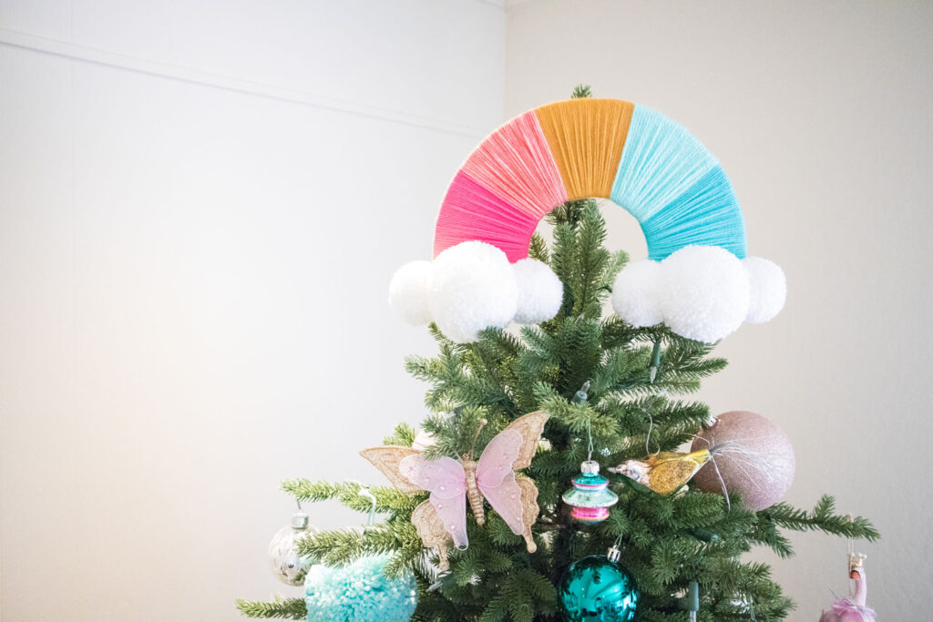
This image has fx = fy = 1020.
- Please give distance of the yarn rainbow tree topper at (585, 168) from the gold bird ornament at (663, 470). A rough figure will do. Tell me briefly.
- Just about 24 centimeters.
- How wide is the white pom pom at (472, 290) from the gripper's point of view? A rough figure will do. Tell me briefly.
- My estimate is 8 centimeters.
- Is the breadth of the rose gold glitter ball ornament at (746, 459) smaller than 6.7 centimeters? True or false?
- False.
